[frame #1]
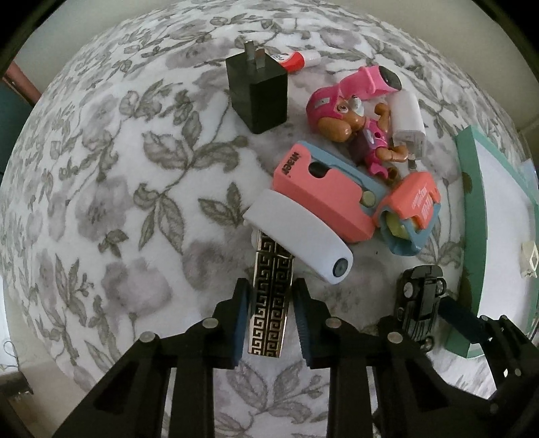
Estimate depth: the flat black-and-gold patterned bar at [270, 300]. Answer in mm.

112 millimeters

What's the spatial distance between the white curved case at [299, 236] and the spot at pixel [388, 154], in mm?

94 millimeters

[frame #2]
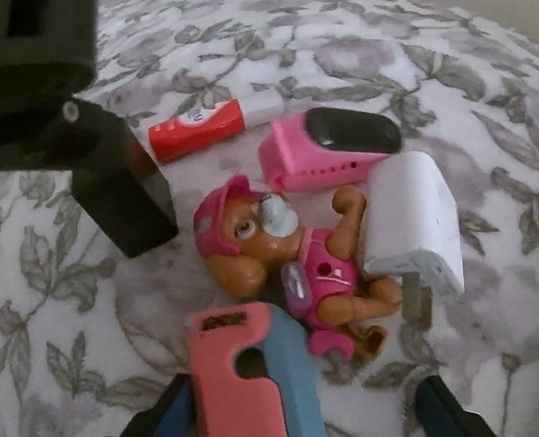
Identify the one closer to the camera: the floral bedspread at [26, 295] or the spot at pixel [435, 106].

the floral bedspread at [26, 295]

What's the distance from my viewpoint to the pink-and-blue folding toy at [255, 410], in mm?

81 millimeters

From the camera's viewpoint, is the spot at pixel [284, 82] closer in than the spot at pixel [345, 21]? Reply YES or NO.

YES

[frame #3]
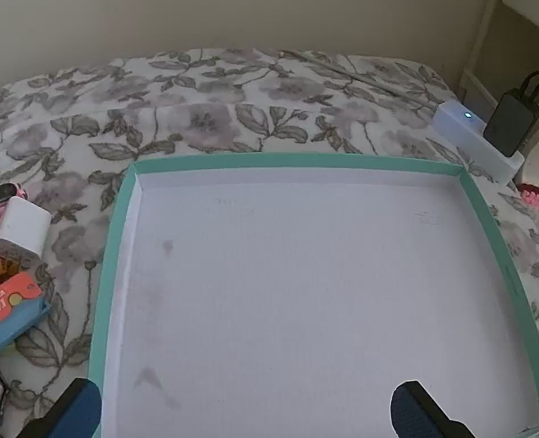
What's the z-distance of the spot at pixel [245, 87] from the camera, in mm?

403 millimeters

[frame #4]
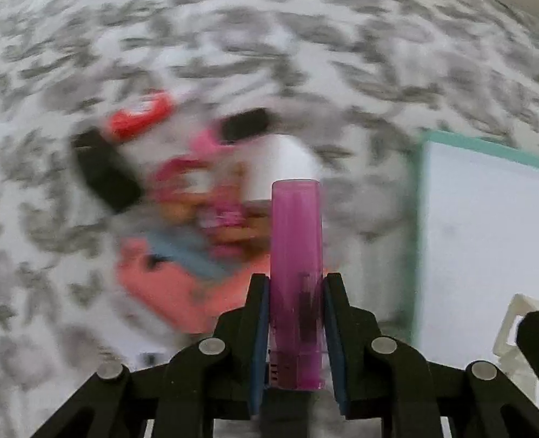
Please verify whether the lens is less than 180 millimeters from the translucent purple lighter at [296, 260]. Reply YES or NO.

YES

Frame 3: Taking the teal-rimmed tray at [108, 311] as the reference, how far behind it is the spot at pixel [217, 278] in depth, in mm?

42 millimeters

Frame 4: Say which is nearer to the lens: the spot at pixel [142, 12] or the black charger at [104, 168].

the black charger at [104, 168]

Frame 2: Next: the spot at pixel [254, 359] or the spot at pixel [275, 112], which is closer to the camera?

the spot at pixel [254, 359]

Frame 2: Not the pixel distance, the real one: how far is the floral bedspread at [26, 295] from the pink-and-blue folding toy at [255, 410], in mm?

160 millimeters

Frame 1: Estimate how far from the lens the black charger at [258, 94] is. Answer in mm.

105 millimeters

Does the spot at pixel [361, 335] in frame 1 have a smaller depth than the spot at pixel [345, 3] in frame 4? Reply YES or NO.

YES

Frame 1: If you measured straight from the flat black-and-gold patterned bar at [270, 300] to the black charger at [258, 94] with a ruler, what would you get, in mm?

122 millimeters

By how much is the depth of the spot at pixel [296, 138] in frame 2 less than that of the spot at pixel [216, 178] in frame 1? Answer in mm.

32 millimeters

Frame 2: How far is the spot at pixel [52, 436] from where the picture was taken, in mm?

111 millimeters

